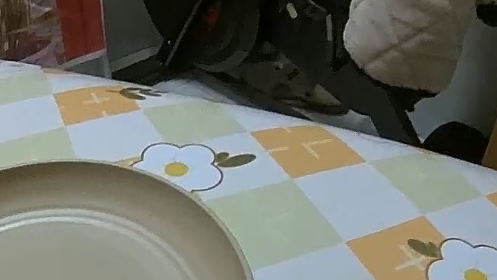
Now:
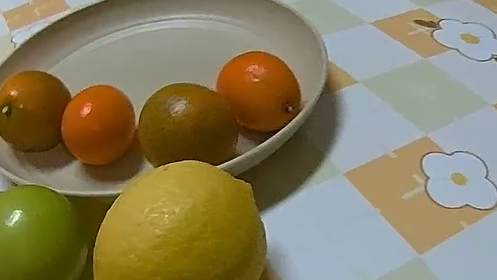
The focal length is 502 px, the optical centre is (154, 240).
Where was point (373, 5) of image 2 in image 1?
[360, 206]
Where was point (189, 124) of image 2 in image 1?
out of view
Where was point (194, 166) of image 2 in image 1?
out of view
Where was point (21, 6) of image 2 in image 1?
out of view
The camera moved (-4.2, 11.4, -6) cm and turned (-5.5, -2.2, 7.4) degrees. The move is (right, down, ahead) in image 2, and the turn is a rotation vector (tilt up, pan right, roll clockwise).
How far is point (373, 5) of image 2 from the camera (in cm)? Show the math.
Match in image 1: (360, 206)
Lens distortion: too large to triangulate
Estimated depth ≈ 31.6 cm
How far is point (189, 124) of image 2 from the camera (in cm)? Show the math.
Match in image 1: out of view, so can't triangulate
Estimated depth ≈ 20.5 cm
